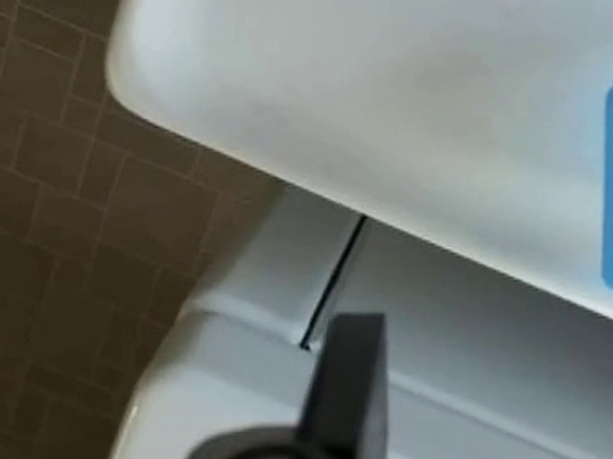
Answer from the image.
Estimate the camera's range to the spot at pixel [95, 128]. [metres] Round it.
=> Approximately 1.33 metres.
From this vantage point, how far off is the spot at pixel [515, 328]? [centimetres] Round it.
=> It's 39 centimetres away.
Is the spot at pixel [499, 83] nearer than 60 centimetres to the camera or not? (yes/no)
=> Yes.
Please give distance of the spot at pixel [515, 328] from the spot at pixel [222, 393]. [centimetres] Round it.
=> approx 12 centimetres
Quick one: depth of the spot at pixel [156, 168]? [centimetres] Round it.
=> 133 centimetres, roughly.
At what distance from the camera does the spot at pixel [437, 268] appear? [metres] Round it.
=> Close to 0.41 metres.
